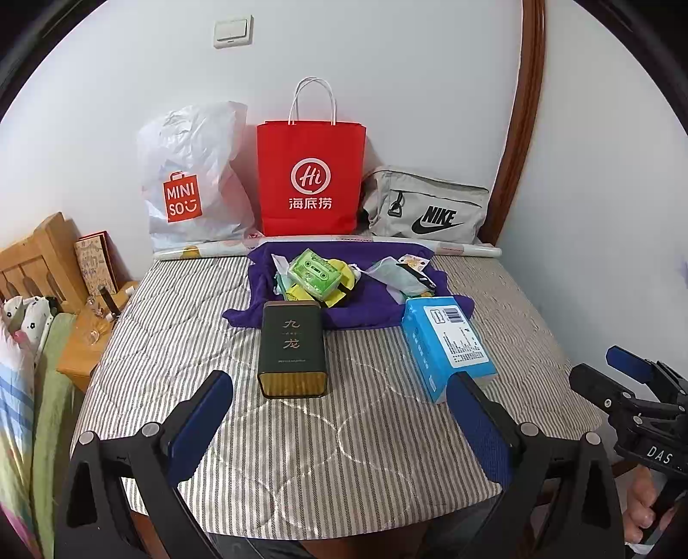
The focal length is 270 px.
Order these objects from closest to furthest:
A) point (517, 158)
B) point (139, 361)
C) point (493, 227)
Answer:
point (139, 361), point (517, 158), point (493, 227)

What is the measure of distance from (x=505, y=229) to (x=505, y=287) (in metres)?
0.32

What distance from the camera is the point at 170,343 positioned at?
0.36m

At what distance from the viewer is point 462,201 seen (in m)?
0.60

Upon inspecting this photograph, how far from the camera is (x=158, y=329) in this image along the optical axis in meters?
0.38

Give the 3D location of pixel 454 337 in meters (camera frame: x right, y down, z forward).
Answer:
(0.161, 0.054, 0.343)

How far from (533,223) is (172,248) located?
0.98 meters

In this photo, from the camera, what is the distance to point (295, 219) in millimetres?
595

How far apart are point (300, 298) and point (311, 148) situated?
320mm

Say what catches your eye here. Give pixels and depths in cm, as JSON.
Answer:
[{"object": "green cassette-print pack", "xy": [314, 273], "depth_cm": 40.4}, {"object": "dark green tin", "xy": [293, 344], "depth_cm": 30.9}, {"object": "grey Nike bag", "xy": [426, 211], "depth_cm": 58.7}, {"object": "white Miniso bag", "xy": [194, 181], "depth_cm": 43.0}, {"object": "red paper bag", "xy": [310, 181], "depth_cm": 53.4}, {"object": "blue box", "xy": [447, 344], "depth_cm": 33.3}]

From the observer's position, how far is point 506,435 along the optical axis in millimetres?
60

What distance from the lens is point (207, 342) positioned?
37.3 cm

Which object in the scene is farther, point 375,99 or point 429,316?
point 375,99

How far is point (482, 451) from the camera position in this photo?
69 mm

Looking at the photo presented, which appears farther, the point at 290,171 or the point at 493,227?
the point at 493,227

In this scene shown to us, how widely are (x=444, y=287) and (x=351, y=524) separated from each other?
418mm

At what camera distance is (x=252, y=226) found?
0.59m

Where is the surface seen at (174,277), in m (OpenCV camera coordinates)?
(-0.352, -0.046, 0.483)
